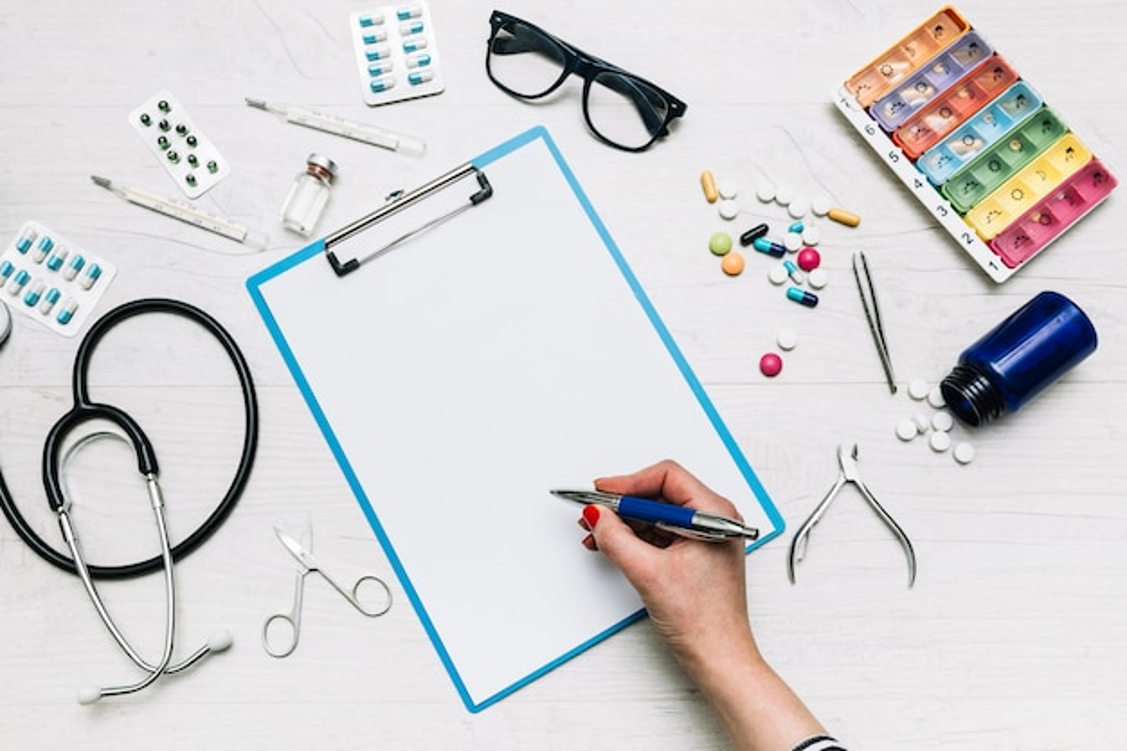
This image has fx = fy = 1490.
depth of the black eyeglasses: 102.7 centimeters
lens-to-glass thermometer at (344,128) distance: 101.0 centimeters
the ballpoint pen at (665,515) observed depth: 90.2 centimeters
